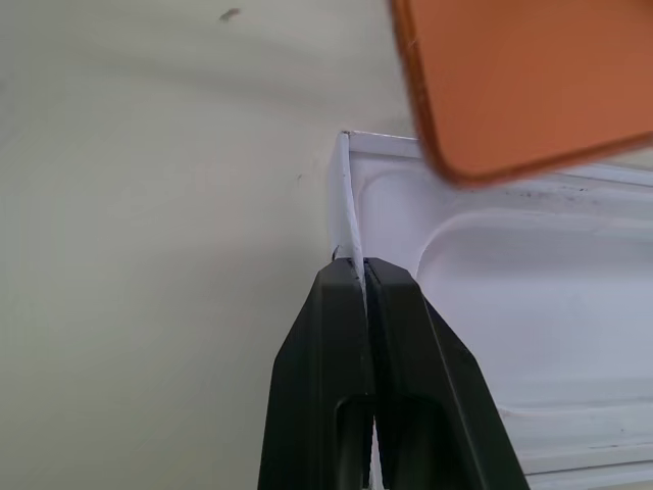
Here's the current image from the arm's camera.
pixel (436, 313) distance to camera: 72 mm
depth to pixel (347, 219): 104 mm
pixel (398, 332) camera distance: 66 mm
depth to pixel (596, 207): 134 mm
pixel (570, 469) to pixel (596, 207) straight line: 82 mm
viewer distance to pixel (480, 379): 63 mm
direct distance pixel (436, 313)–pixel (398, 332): 10 mm
